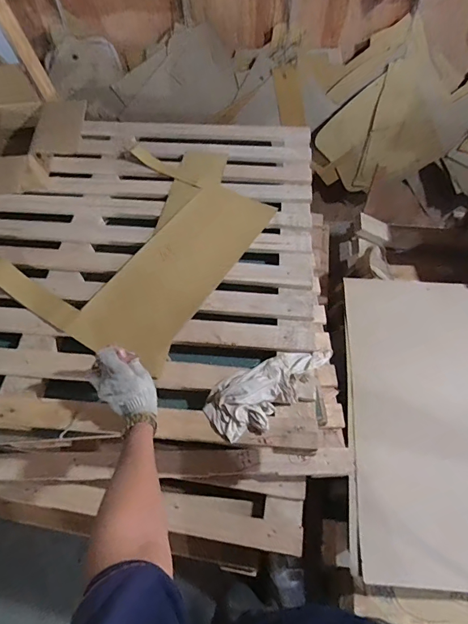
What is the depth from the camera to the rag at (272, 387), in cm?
71.5
